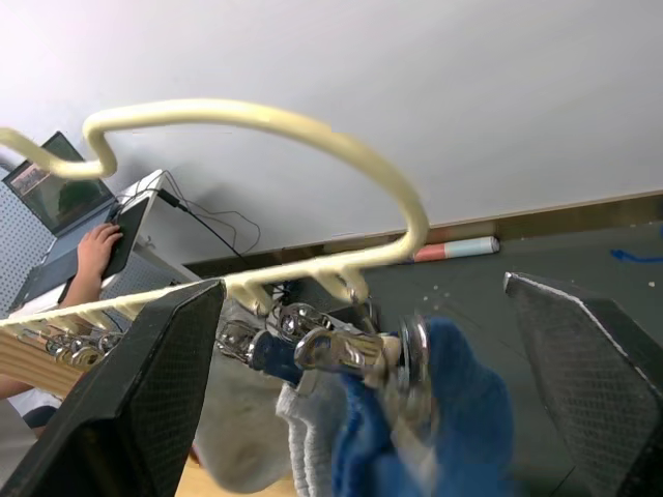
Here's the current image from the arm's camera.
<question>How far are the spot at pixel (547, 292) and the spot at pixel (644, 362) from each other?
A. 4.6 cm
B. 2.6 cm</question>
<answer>B. 2.6 cm</answer>
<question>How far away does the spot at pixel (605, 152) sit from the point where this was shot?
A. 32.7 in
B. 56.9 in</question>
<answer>A. 32.7 in</answer>
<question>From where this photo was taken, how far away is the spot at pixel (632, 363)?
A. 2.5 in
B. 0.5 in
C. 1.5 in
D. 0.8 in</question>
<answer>A. 2.5 in</answer>
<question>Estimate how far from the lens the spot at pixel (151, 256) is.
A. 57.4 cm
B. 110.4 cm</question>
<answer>B. 110.4 cm</answer>
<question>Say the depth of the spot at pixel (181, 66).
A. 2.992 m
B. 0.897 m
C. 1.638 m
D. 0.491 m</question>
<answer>B. 0.897 m</answer>
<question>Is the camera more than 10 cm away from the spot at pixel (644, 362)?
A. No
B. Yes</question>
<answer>A. No</answer>
